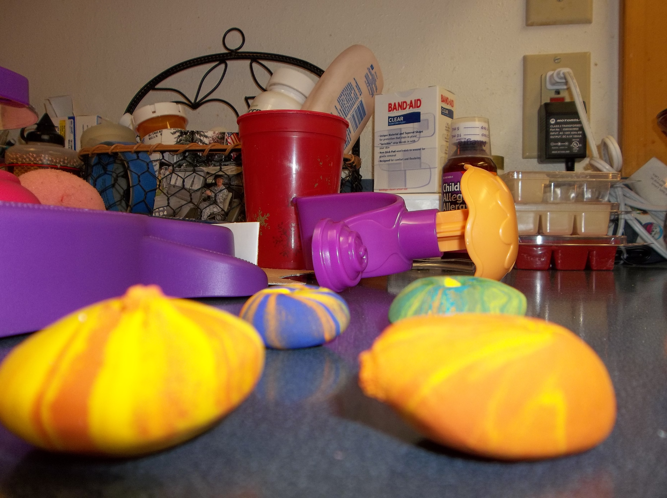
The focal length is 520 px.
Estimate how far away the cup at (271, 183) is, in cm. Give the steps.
Endpoints: (292, 109), (292, 269)
Physical span ≈ 12.4 cm
Span in pixels = 269 - 109 = 160 px
Distance = focal length · physical span / span in pixels = 520 · 12.4 / 160 = 40.3 cm
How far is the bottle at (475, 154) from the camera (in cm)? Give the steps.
Endpoints: (467, 116), (465, 208)
Physical span ≈ 8.5 cm
Span in pixels = √((467 - 465)² + (208 - 116)²) = 92 px
Distance = focal length · physical span / span in pixels = 520 · 8.5 / 92 = 48.0 cm
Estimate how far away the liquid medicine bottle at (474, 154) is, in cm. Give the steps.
Endpoints: (468, 117), (465, 208)
Physical span ≈ 8.4 cm
Span in pixels = √((468 - 465)² + (208 - 117)²) = 91 px
Distance = focal length · physical span / span in pixels = 520 · 8.4 / 91 = 48.0 cm
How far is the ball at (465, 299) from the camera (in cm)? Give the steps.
Endpoints: (390, 306), (526, 298)
Physical span ≈ 3.2 cm
Span in pixels = √((526 - 390)² + (306 - 298)²) = 136 px
Distance = focal length · physical span / span in pixels = 520 · 3.2 / 136 = 12.2 cm
